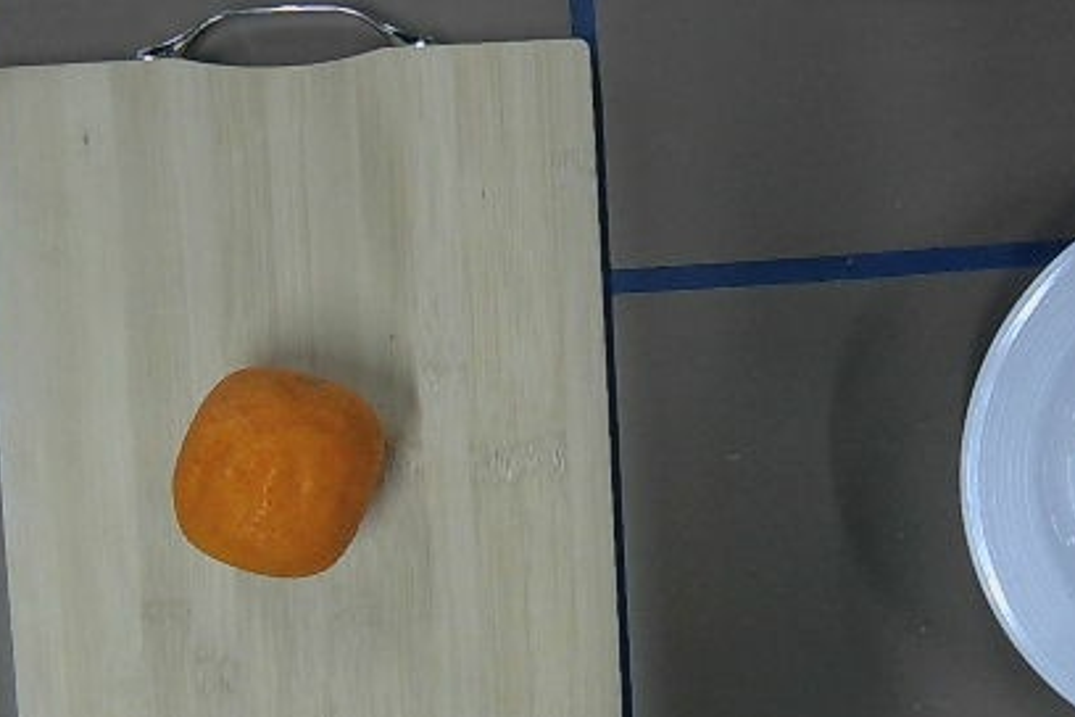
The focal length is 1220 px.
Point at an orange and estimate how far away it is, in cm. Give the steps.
Pixel: (283, 454)
Edges: (245, 570), (310, 375)
Apparent span = √((310 − 245)² + (570 − 375)²) = 206 px
Actual span ≈ 7.5 cm
Distance = focal length × actual span ÷ apparent span = 1220 × 7.5 ÷ 206 = 44.4 cm
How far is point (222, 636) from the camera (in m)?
0.506
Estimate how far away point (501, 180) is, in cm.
49.4
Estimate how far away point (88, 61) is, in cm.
50.0
